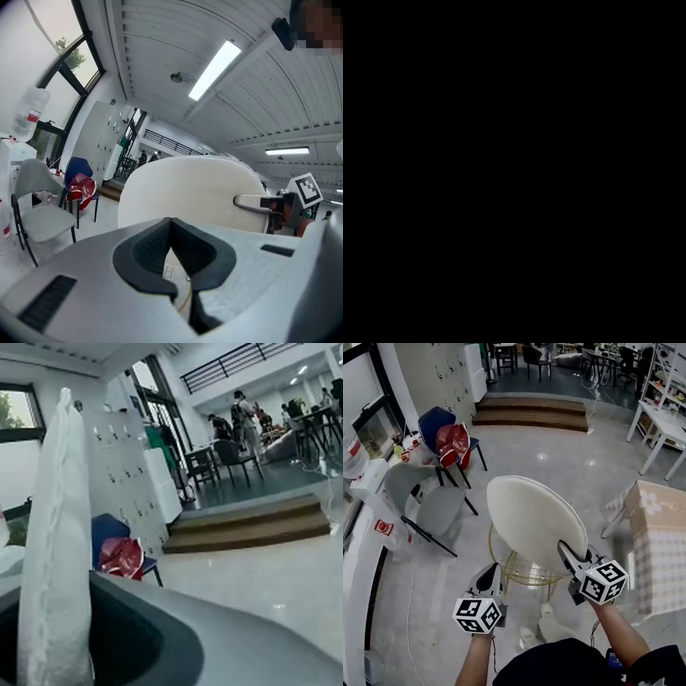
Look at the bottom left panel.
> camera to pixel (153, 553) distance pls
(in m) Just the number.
2.515
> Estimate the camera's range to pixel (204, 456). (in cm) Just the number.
434.1
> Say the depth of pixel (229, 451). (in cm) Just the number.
327.4
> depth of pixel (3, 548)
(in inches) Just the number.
42.8
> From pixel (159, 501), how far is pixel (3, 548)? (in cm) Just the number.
197.1
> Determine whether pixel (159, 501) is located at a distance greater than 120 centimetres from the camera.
Yes
